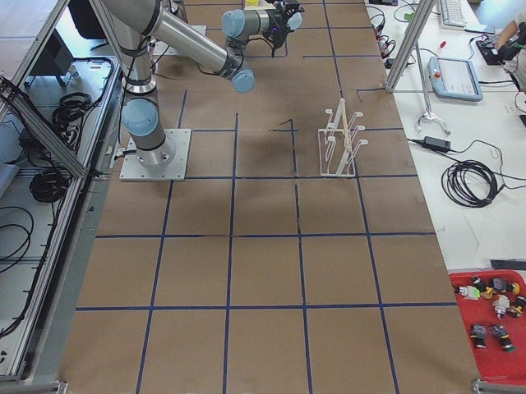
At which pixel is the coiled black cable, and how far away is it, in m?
(466, 183), 1.215 m
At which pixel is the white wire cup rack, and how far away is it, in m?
(335, 158), 1.202 m
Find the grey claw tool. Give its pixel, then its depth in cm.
(428, 112), 141.8 cm
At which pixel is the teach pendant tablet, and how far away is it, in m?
(452, 79), 1.516 m
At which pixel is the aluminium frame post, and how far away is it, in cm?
(420, 16), 110.4 cm
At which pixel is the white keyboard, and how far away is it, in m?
(454, 16), 1.765 m
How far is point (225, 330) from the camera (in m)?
0.91
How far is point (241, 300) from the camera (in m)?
0.96
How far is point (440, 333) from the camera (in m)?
0.90
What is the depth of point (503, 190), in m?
1.22
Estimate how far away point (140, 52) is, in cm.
96.1
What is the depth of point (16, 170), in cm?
195.9
